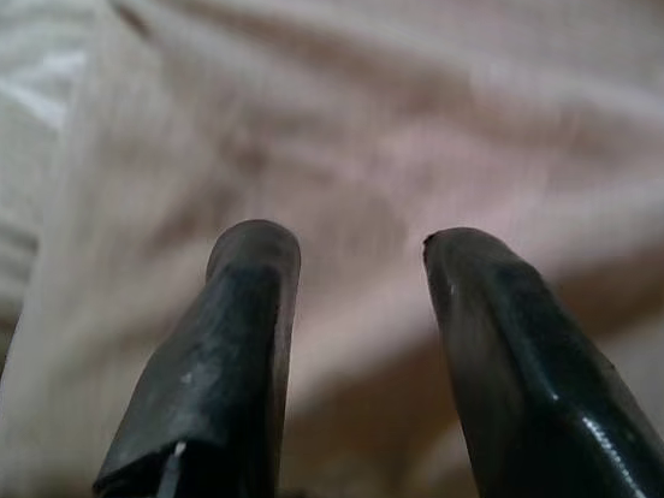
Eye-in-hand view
Operator: How far into the scene is the surface at (x=528, y=308), counting from the camera? Give it in inches. Return JSON.
Robot: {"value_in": 2.5}
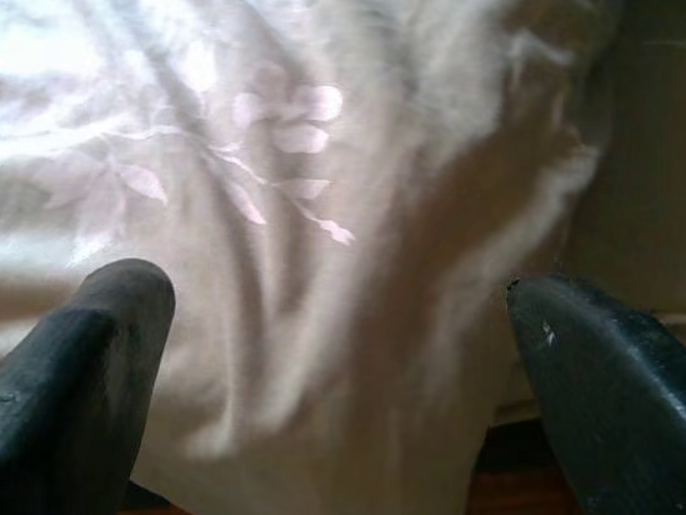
Operator: How far into the scene is the quilt @ (x=280, y=188), counting from the camera? Give it in inches. Return JSON.
Robot: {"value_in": 6.5}
